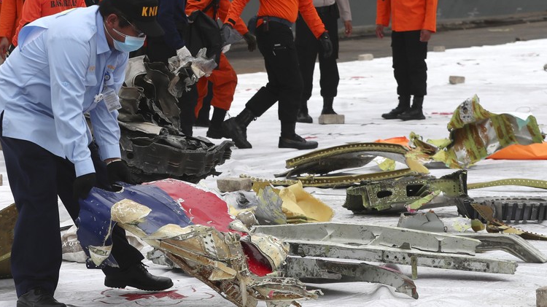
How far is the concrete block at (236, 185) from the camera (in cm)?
1380.5
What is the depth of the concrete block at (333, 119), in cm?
2125.0
